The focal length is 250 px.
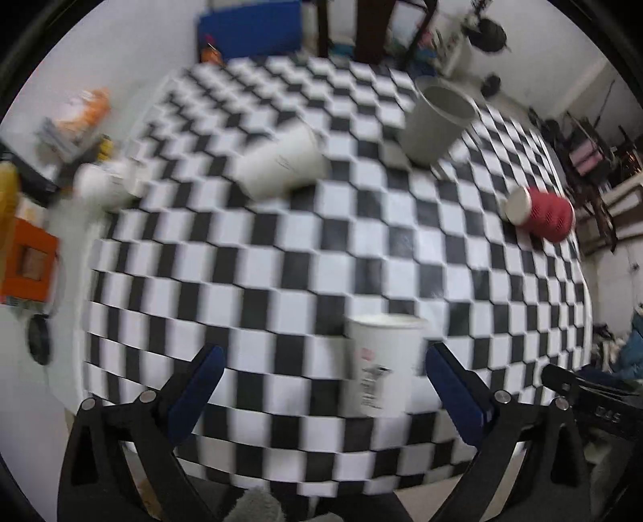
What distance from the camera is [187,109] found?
0.299 meters

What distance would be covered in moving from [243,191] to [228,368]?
201mm

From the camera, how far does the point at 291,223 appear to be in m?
0.268

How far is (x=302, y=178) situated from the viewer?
23.8cm

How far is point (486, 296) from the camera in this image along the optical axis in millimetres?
269

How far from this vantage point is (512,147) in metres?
0.346

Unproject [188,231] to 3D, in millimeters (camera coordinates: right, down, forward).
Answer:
(-159, -48, 256)

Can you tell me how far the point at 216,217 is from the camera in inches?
10.33

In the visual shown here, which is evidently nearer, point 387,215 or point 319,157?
point 319,157

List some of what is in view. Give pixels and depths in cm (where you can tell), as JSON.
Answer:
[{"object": "orange box", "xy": [28, 261]}, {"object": "red ribbed cup", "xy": [542, 212]}, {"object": "grey mug", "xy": [435, 120], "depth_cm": 21.5}]

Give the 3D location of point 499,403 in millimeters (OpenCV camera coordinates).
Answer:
(61, 46, 60)

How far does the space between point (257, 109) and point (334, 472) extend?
492 millimetres

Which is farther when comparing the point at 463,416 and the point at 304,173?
the point at 304,173

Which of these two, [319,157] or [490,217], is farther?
[490,217]

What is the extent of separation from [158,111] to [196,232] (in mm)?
286

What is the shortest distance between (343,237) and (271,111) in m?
0.224

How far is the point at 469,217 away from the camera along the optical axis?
0.956 feet

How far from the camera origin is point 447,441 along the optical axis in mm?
224
